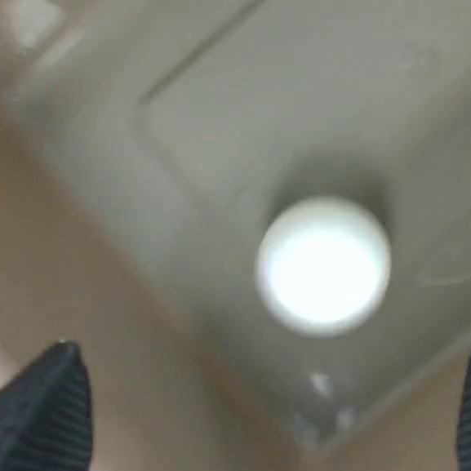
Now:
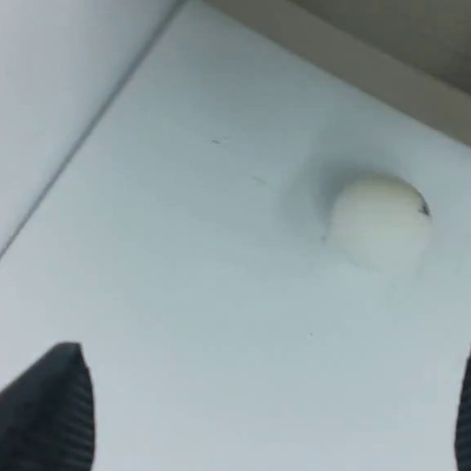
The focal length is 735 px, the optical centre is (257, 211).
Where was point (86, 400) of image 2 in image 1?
on the gripper
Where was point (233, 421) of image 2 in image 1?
out of view
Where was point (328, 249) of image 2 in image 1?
hidden
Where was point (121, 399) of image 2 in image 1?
out of view
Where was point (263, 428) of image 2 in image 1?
out of view
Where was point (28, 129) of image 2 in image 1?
out of view
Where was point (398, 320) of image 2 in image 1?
out of view
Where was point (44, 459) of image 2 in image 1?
on the gripper
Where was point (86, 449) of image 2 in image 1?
on the gripper
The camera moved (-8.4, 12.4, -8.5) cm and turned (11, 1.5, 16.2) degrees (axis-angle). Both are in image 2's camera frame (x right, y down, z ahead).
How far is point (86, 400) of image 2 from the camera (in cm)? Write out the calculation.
Match in image 1: it moves with the camera, so can't triangulate
Estimated depth: about 11.3 cm
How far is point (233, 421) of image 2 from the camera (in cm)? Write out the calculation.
Match in image 1: out of view, so can't triangulate
Estimated depth: about 31.2 cm
